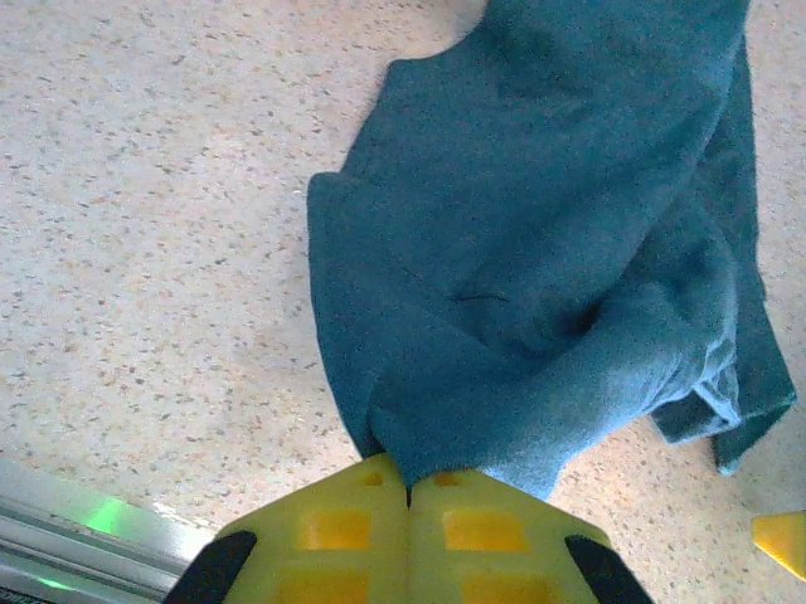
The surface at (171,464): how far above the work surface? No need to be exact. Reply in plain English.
Its height is 0 in.

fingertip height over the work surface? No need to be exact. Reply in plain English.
The drop is 8 in.

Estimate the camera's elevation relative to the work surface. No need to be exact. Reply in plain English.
The camera is at 11 in.

